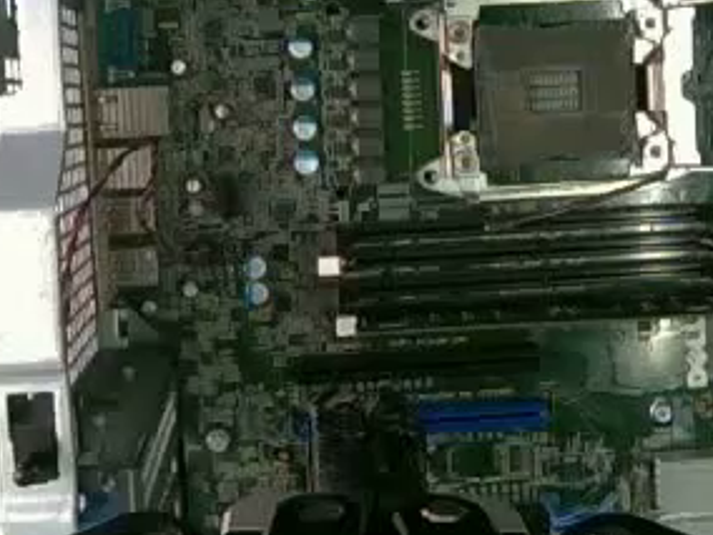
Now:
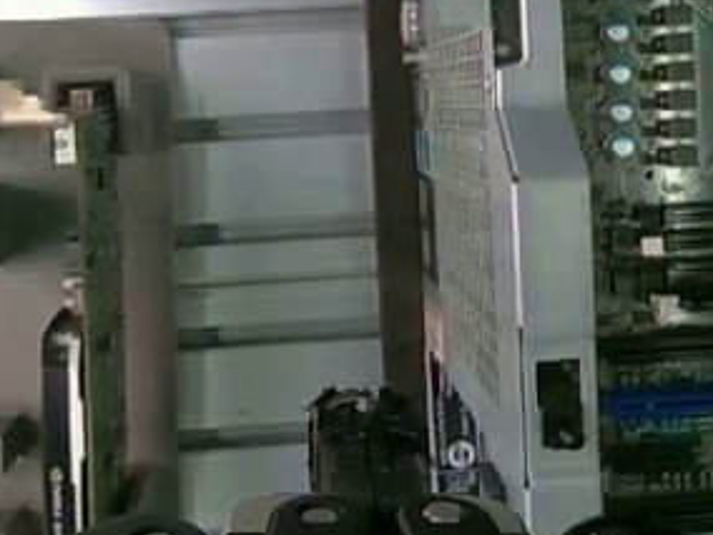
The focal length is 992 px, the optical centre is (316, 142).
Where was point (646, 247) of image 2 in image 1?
[322, 267]
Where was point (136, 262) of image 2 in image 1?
out of view
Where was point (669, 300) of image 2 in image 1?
[347, 320]
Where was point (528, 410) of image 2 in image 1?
[0, 445]
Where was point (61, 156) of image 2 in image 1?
out of view
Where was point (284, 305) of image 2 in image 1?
out of view
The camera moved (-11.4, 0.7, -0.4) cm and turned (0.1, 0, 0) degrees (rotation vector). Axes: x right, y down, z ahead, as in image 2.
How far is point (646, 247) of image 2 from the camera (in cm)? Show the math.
Match in image 1: (322, 267)
Lens distortion: small
Without the rotation = (322, 267) rotated by (-0.1, 0, 0) degrees = (322, 269)
Shift in x = 322 - 646 = -324 px
Pixels from centre = 322 - 316 = 6 px
Depth = (focal length × move right - pixels from centre × move ahead) / shift = (992 × (-11.4) - 6 × (-0.4)) / (-324) = (-11308.8 - (-2.4)) / (-324) = -11306.4 / (-324) = 34.9 cm
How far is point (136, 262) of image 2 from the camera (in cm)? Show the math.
Match in image 1: out of view, so can't triangulate
Estimated depth ≈ 37.5 cm
